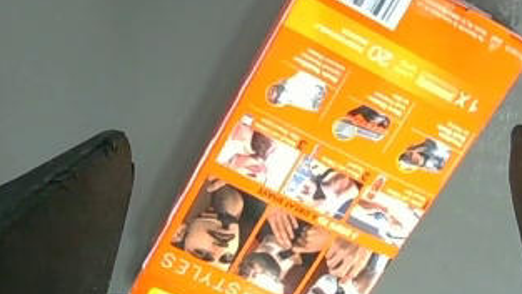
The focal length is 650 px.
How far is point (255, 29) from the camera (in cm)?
28.8
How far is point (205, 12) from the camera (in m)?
0.28
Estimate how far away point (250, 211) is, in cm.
28.6
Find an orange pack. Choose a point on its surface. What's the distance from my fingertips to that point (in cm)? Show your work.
Where the fingertips would meet: at (318, 145), depth ≈ 14.9 cm
Orange pack: at (381, 76), depth ≈ 27.0 cm
Ahead = object depth − fingertip depth = 27.0 − 14.9 = 12.1 cm
Right of the fingertips ≈ 2.7 cm
Down from the fingertips ≈ -1.3 cm
Straight-line distance = √(ahead² + right² + down²) = √(12.1² + 2.7² + (-1.3)²) = 12.5 cm
